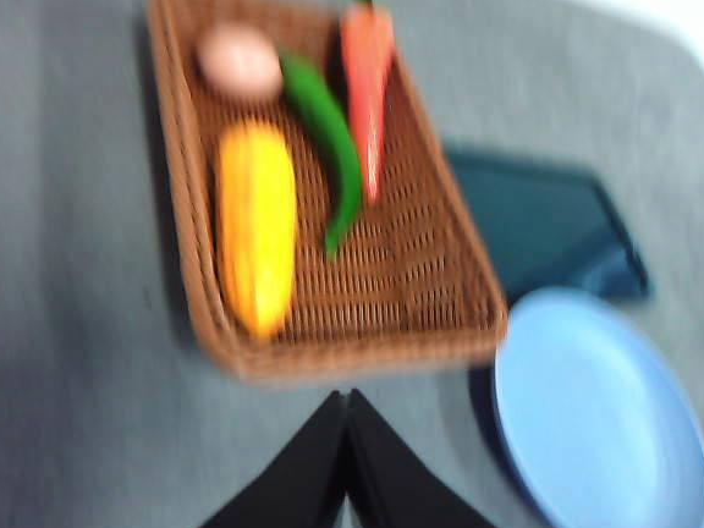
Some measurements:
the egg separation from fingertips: 318 millimetres
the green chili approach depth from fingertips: 297 millimetres
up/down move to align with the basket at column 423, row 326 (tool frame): 90 millimetres down
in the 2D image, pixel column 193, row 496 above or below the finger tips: below
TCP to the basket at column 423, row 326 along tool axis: 223 millimetres
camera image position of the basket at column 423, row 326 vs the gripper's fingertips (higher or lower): higher
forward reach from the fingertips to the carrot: 329 millimetres
